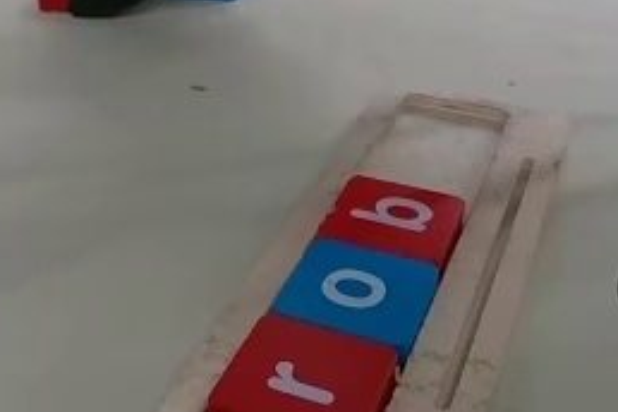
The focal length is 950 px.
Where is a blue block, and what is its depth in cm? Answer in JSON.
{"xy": [367, 293], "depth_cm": 20.3}
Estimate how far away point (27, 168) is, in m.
0.269
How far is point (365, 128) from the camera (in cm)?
28.1
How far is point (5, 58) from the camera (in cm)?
32.7
